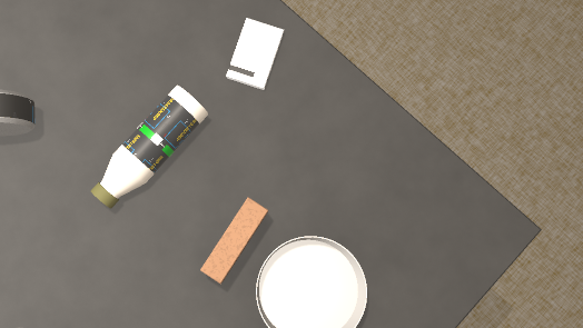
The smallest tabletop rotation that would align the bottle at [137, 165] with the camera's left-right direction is 49°.
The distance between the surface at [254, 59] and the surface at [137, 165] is 18.3 centimeters.
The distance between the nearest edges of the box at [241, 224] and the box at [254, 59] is 13.0 centimeters.
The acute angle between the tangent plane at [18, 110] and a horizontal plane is 58°.
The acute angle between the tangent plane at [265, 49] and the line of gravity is 90°.
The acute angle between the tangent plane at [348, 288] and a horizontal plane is 0°.
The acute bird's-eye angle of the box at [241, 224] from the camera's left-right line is 57°.
